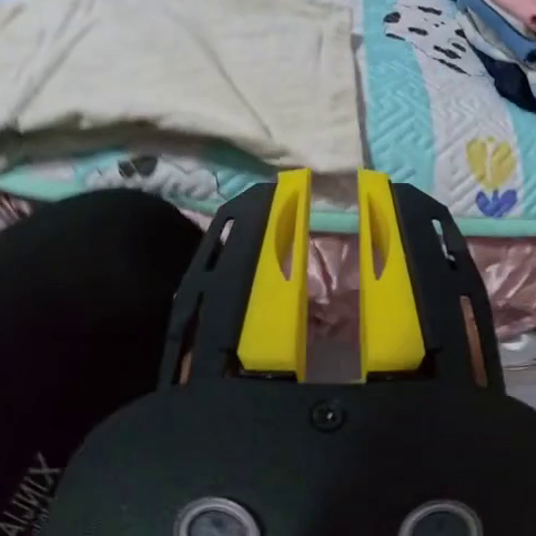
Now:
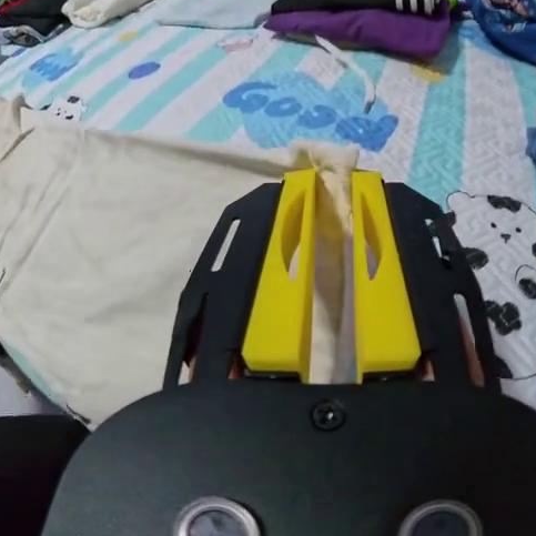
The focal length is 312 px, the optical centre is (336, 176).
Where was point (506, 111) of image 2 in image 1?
out of view
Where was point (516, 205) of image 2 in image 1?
[438, 12]
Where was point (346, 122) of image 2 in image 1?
out of view
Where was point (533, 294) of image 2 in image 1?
[463, 50]
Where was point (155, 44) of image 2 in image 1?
out of view
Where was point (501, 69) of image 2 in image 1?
out of view
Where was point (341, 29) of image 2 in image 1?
out of view
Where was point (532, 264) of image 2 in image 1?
[457, 38]
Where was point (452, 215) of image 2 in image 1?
[397, 13]
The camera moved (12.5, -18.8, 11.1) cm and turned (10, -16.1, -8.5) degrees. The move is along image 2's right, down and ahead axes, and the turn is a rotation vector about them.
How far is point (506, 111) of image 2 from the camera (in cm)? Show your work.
In image 1: out of view, so can't triangulate
Depth ≈ 42.7 cm
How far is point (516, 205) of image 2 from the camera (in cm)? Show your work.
In image 1: (438, 12)
Lens distortion: too large to triangulate
Depth ≈ 31.8 cm
